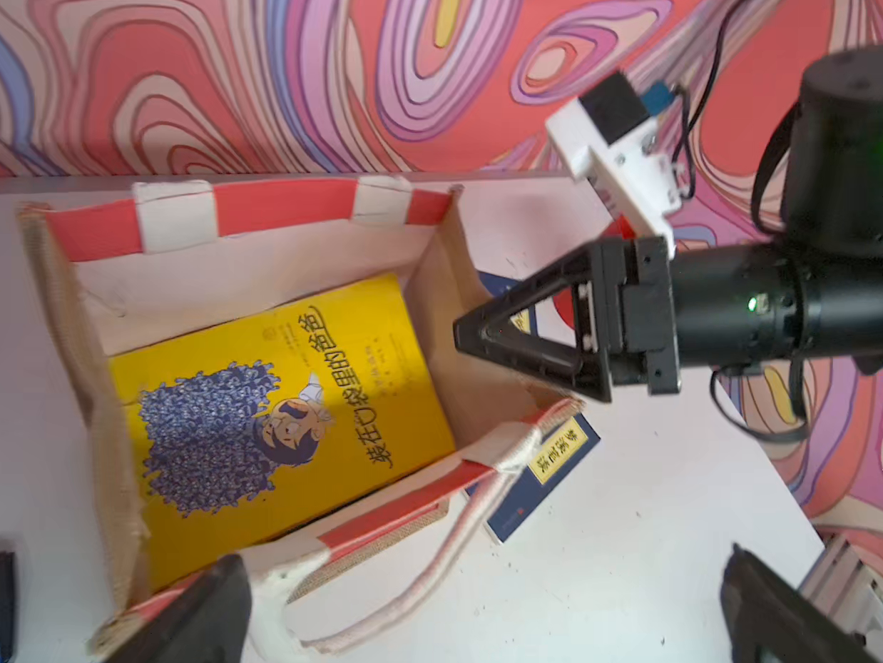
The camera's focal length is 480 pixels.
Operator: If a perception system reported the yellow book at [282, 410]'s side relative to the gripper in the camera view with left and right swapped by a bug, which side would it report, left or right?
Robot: right
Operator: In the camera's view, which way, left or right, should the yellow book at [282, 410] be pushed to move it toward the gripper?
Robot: right
